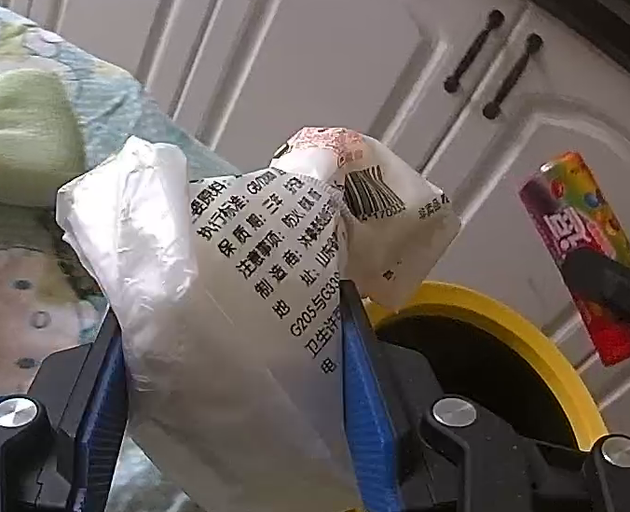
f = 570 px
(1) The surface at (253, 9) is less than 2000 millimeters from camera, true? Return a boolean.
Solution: True
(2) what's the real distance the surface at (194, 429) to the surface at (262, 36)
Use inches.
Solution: Roughly 30.6 inches.
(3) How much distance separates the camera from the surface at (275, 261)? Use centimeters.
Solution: Roughly 10.9 centimeters.
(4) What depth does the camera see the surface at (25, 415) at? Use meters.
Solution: Roughly 0.073 meters.
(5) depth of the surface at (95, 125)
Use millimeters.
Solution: Roughly 329 millimeters.
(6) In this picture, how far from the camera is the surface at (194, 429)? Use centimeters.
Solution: Roughly 10.4 centimeters.
